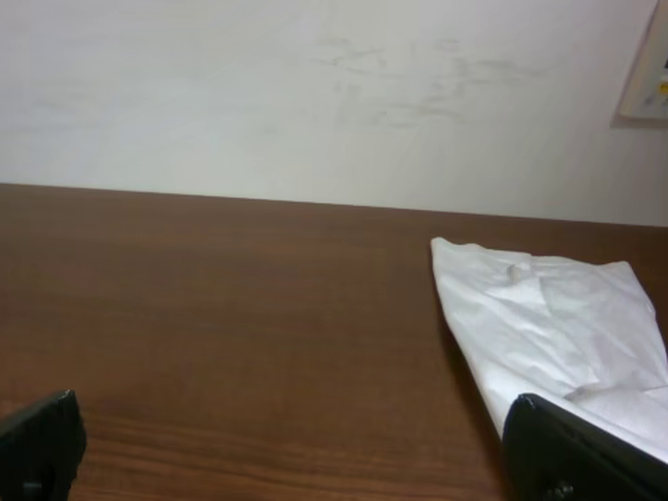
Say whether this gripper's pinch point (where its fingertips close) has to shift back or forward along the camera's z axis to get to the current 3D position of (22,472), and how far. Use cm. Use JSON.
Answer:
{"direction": "back", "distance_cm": 2.4}

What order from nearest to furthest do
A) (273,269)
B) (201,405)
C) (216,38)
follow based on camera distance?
(201,405)
(273,269)
(216,38)

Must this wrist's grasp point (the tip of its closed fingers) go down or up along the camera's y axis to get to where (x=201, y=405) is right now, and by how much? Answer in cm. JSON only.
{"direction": "down", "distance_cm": 7.3}

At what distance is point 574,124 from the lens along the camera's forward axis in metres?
0.575

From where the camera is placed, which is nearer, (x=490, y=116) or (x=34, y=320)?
(x=34, y=320)

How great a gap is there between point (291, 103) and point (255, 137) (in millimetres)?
65

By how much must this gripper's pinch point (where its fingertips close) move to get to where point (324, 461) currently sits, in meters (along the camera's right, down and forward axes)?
(0.003, 0.096, 0.185)

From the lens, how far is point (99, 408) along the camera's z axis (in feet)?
0.971

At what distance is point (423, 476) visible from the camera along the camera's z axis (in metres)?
0.278

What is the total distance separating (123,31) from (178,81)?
0.086 metres

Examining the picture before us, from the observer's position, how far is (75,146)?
1.947ft

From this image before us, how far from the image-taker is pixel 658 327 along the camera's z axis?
0.433 m

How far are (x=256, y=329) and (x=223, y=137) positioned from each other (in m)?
0.308

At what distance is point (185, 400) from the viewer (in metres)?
0.311

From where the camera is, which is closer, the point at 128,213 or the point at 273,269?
the point at 273,269

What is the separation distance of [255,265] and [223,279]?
4.1 cm

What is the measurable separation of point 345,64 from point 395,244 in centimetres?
22.4

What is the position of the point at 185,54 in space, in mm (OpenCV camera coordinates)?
(-183, -241, 540)

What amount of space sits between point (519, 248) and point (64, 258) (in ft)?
1.692

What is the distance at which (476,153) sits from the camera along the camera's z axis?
59.5cm

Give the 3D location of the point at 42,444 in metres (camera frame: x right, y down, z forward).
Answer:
(-0.052, 0.035, 0.076)

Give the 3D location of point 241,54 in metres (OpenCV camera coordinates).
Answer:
(-0.113, -0.239, 0.540)

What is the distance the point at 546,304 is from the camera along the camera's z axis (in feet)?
1.465

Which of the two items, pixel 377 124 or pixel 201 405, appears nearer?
pixel 201 405

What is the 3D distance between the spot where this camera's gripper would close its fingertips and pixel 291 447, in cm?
21.2

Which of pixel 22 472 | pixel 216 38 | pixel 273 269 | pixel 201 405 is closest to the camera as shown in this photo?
pixel 22 472

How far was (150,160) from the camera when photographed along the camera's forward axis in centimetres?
60.3
